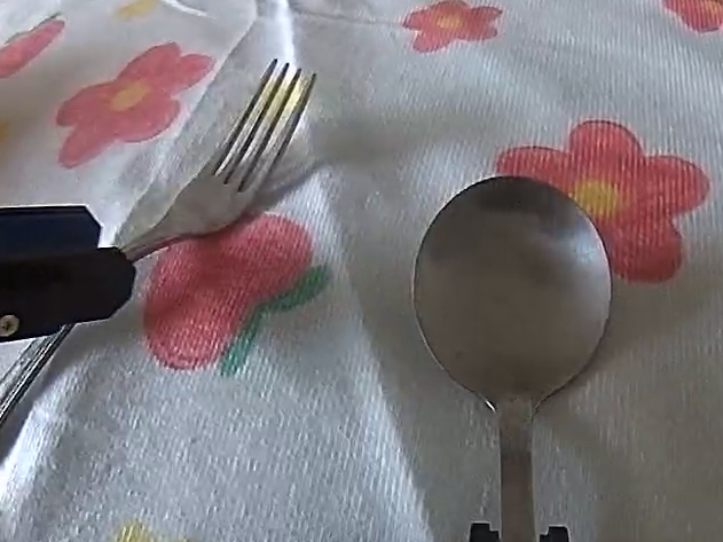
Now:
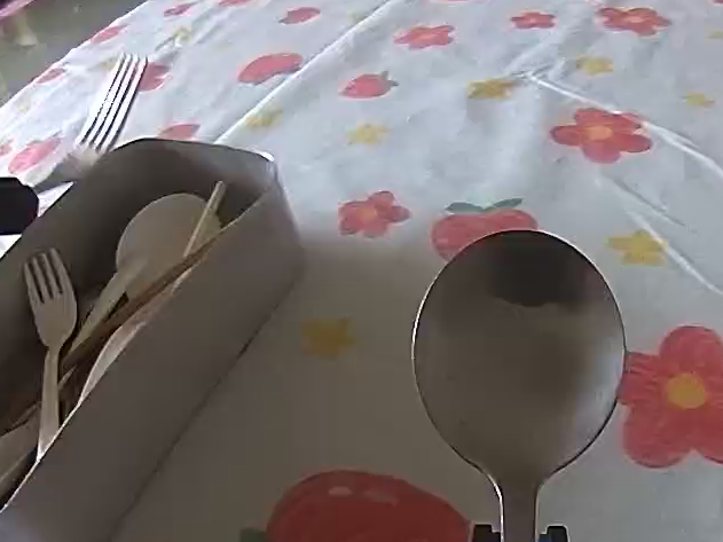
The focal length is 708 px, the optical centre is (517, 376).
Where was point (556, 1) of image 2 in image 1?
out of view
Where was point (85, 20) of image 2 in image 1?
out of view
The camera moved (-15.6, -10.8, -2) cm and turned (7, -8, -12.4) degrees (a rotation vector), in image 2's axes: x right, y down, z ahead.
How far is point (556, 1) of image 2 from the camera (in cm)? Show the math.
Match in image 1: out of view, so can't triangulate
Depth by eye ≈ 51.2 cm
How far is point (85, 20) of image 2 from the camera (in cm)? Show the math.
Match in image 1: out of view, so can't triangulate
Depth by eye ≈ 63.4 cm
